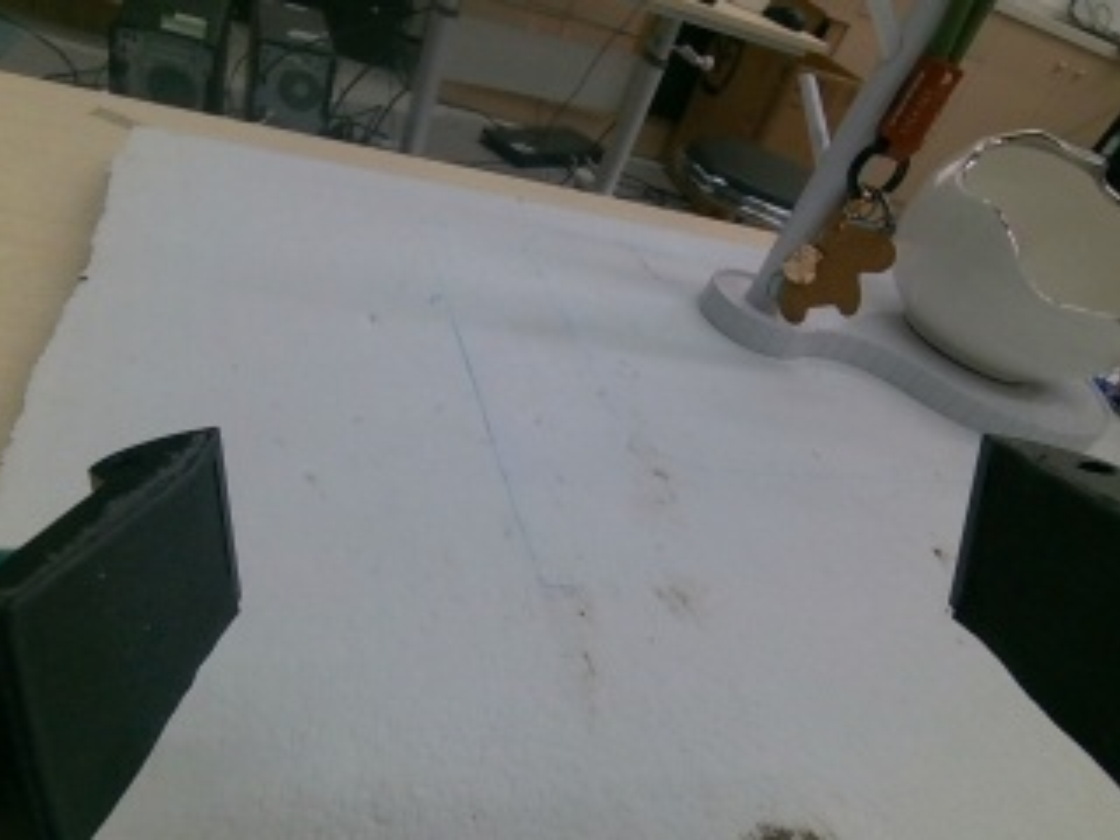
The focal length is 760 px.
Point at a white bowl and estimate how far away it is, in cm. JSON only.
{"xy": [1041, 229], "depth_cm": 42.7}
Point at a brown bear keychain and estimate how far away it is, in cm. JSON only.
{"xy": [848, 253], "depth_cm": 34.0}
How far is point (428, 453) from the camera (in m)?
0.243
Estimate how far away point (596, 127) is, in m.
2.393
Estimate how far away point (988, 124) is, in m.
2.909
